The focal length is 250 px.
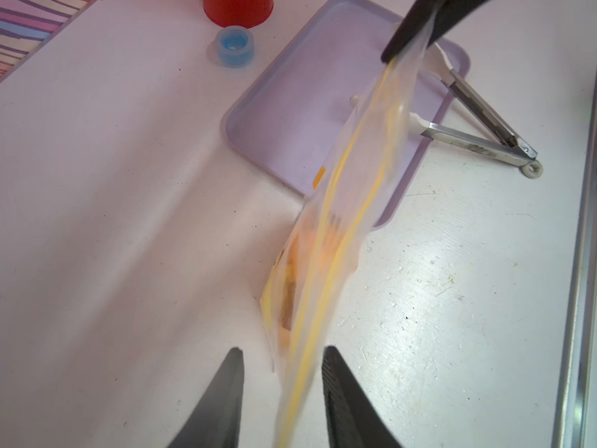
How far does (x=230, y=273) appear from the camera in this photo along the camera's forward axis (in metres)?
0.25

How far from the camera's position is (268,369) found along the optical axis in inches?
8.99

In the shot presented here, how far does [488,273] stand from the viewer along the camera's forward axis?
0.28m

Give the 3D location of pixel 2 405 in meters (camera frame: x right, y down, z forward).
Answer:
(-0.252, 0.144, 0.198)

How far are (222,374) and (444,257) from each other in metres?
0.27

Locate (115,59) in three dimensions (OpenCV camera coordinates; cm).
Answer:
(-25.1, -21.1, 32.4)

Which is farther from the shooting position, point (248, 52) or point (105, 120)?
point (248, 52)

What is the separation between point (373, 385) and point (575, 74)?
0.50 m

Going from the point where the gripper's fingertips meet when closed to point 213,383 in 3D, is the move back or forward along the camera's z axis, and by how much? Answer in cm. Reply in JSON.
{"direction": "back", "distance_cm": 2.2}

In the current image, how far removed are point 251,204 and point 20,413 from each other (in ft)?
0.86

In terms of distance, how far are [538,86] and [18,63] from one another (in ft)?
2.36

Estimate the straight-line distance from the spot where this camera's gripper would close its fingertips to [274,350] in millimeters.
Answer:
152

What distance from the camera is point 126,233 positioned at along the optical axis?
25.2cm

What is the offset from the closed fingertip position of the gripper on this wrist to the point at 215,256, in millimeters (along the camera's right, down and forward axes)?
(-80, -18, 158)

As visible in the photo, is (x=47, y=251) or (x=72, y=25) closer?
(x=47, y=251)

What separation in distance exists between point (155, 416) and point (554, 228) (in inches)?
17.68

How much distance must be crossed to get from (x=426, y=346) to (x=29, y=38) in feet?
2.01

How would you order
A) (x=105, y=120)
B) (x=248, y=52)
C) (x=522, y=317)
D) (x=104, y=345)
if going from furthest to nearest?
1. (x=248, y=52)
2. (x=105, y=120)
3. (x=522, y=317)
4. (x=104, y=345)

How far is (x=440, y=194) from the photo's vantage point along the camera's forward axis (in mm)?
304

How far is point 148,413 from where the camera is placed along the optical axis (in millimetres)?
208

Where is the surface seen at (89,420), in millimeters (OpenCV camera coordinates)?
(-177, 155, 202)

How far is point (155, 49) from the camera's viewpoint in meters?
0.33

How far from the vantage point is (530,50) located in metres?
0.40

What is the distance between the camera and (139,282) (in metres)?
0.24

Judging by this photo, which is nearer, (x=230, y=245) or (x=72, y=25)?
(x=230, y=245)

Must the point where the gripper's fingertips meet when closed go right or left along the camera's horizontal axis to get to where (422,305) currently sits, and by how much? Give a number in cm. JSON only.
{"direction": "right", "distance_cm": 13.0}

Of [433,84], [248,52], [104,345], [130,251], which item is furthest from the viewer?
[433,84]
